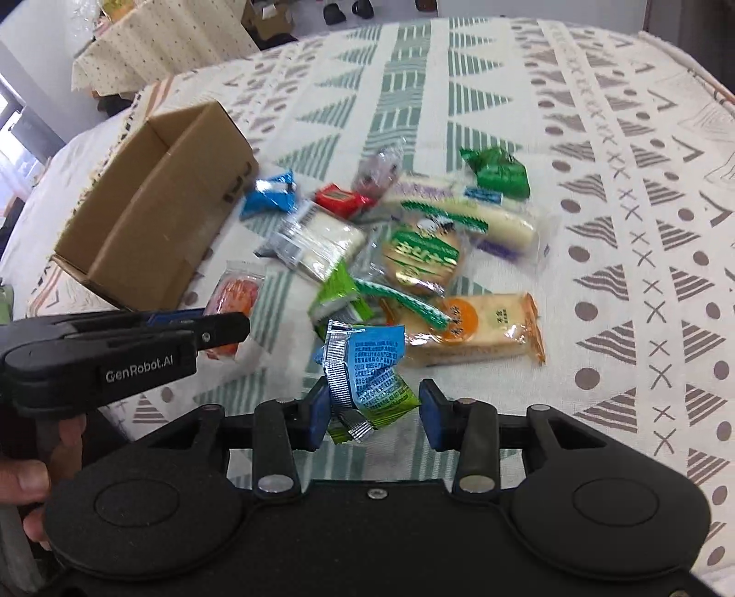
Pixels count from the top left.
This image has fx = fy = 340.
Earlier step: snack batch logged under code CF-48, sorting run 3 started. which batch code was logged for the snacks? CF-48
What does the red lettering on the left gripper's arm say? The lettering is white, not red; it reads GenRobot.AI.
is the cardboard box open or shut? The cardboard box is open.
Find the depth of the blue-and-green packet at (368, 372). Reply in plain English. The depth of the blue-and-green packet at (368, 372) is 5.2 in.
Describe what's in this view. Black grippers are working over a patterned tablecloth strewn with wrapped snacks, with one packet held in the near jaws and a cardboard box off to the left.
